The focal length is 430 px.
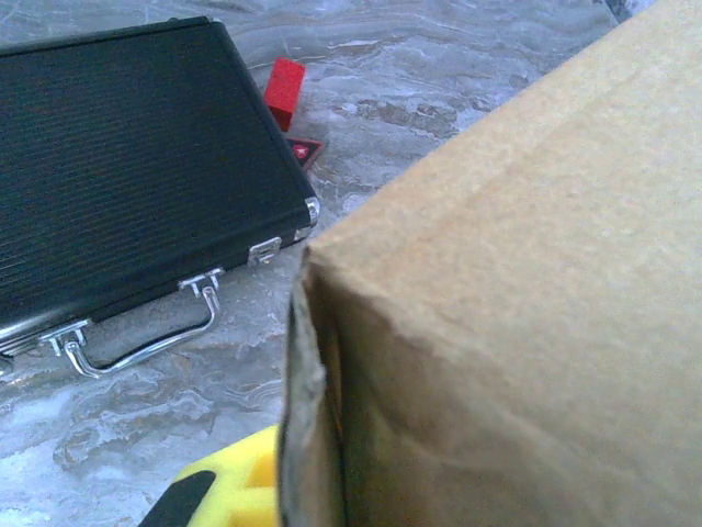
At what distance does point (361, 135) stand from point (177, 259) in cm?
23.9

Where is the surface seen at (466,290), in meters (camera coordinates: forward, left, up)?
(0.068, -0.017, -0.004)

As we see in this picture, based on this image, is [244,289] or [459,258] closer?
[459,258]

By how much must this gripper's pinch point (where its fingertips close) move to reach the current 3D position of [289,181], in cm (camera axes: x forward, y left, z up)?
(23.8, 5.3, 9.8)

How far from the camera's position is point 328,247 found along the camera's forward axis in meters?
0.073

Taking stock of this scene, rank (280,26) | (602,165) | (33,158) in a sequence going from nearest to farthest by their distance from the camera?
1. (602,165)
2. (33,158)
3. (280,26)

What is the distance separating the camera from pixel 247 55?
0.441m

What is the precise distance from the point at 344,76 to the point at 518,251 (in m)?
0.446

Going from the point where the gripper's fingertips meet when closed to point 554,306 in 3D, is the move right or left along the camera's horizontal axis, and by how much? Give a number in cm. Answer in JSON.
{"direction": "right", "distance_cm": 3.0}

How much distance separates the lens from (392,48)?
19.76 inches

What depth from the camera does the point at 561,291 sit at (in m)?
0.069

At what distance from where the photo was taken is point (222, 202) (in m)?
0.312

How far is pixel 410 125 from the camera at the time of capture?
1.544 ft

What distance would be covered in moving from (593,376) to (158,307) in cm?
33.3

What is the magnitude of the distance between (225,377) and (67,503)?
0.125 metres

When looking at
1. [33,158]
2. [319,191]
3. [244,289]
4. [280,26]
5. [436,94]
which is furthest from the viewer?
[436,94]

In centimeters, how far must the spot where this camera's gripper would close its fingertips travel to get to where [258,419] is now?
26.3

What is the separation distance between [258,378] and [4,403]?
0.169 meters

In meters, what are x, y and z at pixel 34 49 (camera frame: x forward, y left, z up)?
(0.308, 0.233, 0.155)

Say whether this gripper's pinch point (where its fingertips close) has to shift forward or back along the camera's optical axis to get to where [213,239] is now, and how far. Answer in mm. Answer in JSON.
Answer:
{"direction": "forward", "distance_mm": 210}

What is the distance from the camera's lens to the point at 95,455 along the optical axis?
0.294 metres

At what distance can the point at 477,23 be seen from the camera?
1.844ft

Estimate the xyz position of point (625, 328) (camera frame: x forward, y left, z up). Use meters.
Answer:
(0.066, -0.042, -0.010)

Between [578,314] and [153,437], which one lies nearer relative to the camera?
[578,314]

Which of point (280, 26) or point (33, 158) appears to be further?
point (280, 26)

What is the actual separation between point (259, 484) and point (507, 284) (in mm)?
50

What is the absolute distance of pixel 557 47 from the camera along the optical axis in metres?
0.593
